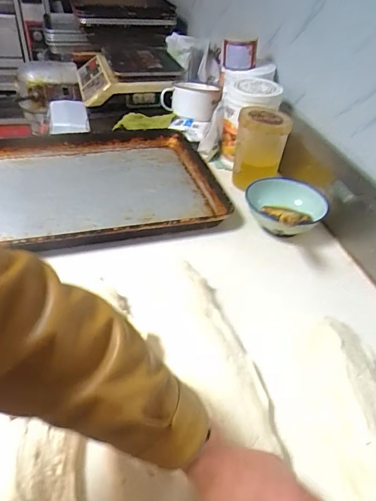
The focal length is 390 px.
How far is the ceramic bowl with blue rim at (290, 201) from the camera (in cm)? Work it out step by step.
Edges: (247, 204), (328, 204)
True size: about 16.3 cm
Apparent size = 328 - 247 = 81 px
Distance = focal length * true size / apparent size = 390 * 16.3 / 81 = 78.5 cm
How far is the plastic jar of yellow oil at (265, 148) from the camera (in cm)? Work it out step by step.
Edges: (260, 106), (244, 190)
True size: about 19.0 cm
Apparent size = sqrt((260 - 244)^2 + (190 - 106)^2) = 86 px
Distance = focal length * true size / apparent size = 390 * 19.0 / 86 = 86.2 cm
